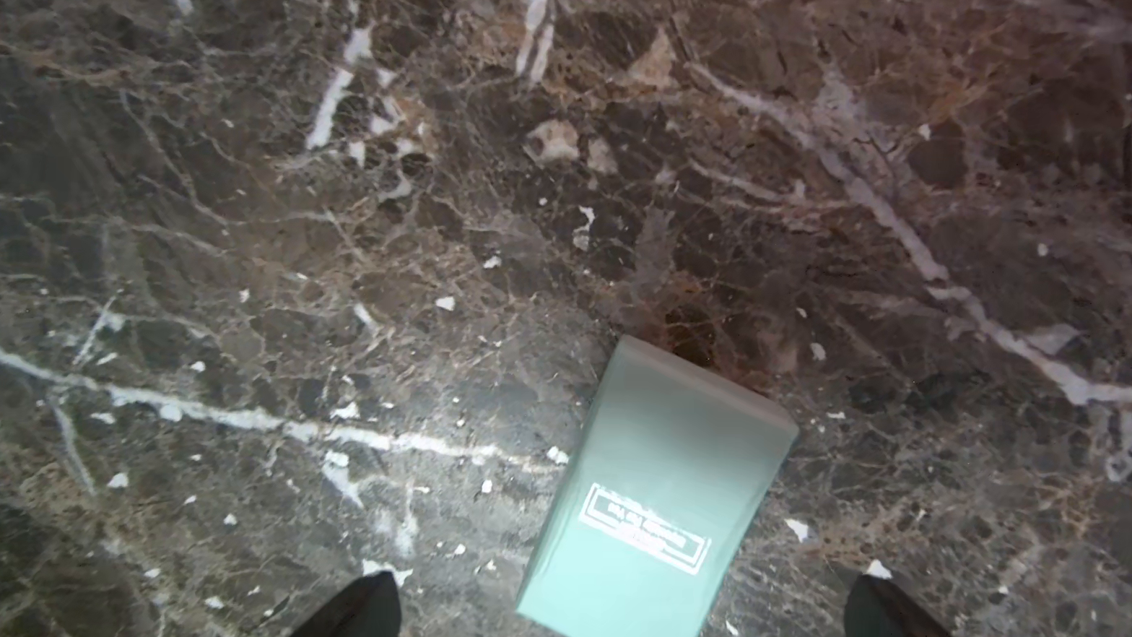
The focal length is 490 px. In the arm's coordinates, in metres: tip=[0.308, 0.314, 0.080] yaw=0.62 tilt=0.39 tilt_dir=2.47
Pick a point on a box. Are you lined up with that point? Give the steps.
Box: at (685, 442)
Going straight down, the gripper lands at: (636, 513)
Offset right in the picture ≈ 0.013 m
Offset up in the picture ≈ 0.020 m
Picture right, in the arm's axes = (cos(yaw), sin(yaw)) = (cos(0.62), sin(0.62)) = (0.814, 0.581)
Picture up, in the arm's axes = (-sin(yaw), cos(yaw)) = (-0.581, 0.814)
Move = offset right * picture right + offset up * picture up = 0.013 * (0.814, 0.581) + 0.020 * (-0.581, 0.814) = (-0.001, 0.024) m
Goal = tip + move = (0.308, 0.314) + (-0.001, 0.024) = (0.307, 0.338) m
Distance to move = sqrt((-0.001)^2 + 0.024^2) = 0.024 m
Lined up (within 0.02 m)? 0.024 >= 0.02, so no
